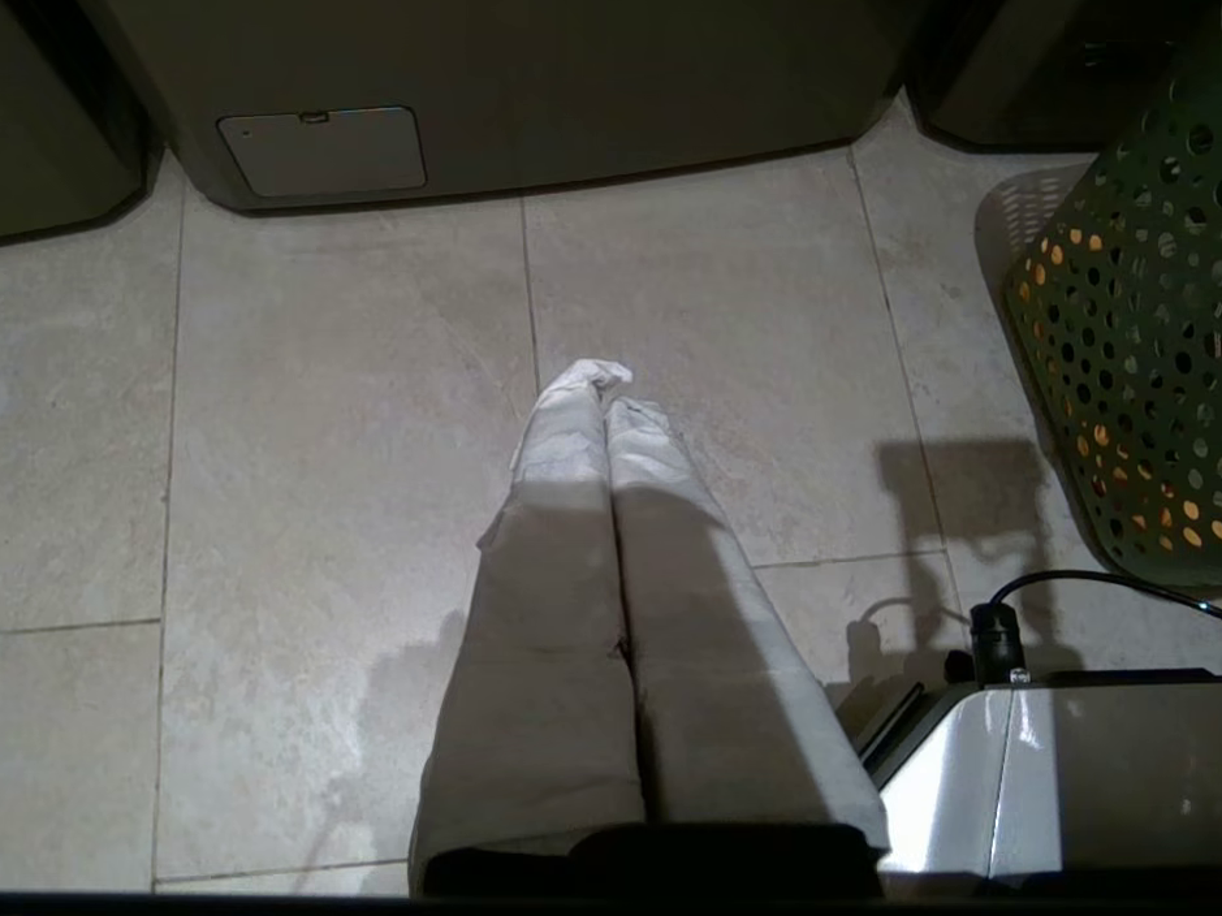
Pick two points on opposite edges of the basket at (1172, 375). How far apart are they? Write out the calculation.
Physical size ≈ 36.5 cm
Edges: (1172, 77), (1172, 588)
Size in pixels = 588 − 77 = 511 px
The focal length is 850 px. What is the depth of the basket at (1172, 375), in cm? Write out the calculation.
Depth = focal length × physical size / size in pixels = 850 × 36.5 / 511 = 60.7 cm
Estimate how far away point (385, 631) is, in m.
0.717
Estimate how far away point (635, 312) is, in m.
0.765
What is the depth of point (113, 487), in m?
0.723
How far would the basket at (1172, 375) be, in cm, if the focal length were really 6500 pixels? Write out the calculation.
Depth = focal length × physical size / size in pixels = 6500 × 36.5 / 511 = 464.3 cm
